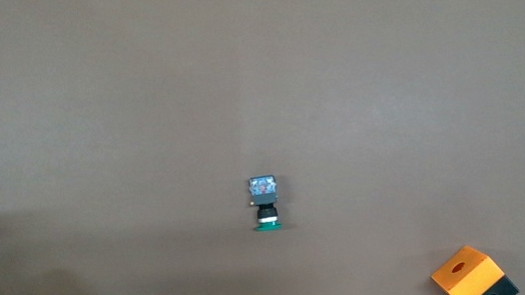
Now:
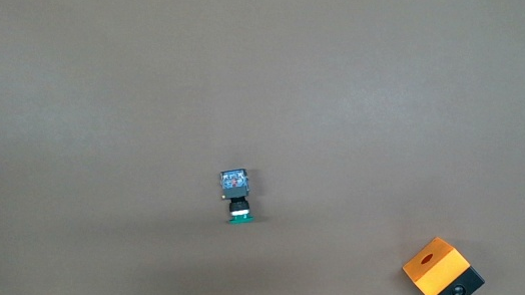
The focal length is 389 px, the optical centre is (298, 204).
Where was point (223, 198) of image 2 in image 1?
[252, 204]
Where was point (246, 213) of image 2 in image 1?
[275, 220]
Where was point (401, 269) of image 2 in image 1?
[430, 278]
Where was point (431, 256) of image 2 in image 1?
[462, 264]
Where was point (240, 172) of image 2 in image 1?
[270, 178]
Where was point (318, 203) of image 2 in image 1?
[346, 210]
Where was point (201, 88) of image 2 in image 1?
[231, 94]
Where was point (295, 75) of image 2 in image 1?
[325, 82]
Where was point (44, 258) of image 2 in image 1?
[65, 265]
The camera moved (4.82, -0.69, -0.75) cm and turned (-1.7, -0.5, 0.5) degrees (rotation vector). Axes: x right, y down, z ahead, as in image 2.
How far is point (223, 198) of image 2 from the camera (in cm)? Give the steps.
Match in image 1: (252, 204)
Lens distortion: small
Without the rotation = (252, 204) rotated by (1.7, 0.5, -0.5) degrees = (255, 193)
Parallax in x = 255 - 223 = 32 px
Pixels from centre = 255 - 298 = -43 px
Depth = (focal length × move right - pixels from centre × move ahead) / parallax = (389 × 4.82 - (-43) × (-0.75)) / 32 = (1874.98 - 32.25) / 32 = 1842.73 / 32 = 57.6 cm
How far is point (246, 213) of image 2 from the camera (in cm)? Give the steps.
Match in image 1: (275, 220)
Lens distortion: small
Without the rotation = (275, 220) rotated by (1.7, 0.5, -0.5) degrees = (279, 209)
Parallax in x = 279 - 246 = 33 px
Pixels from centre = 279 - 298 = -19 px
Depth = (focal length × move right - pixels from centre × move ahead) / parallax = (389 × 4.82 - (-19) × (-0.75)) / 33 = (1874.98 - 14.25) / 33 = 1860.73 / 33 = 56.4 cm
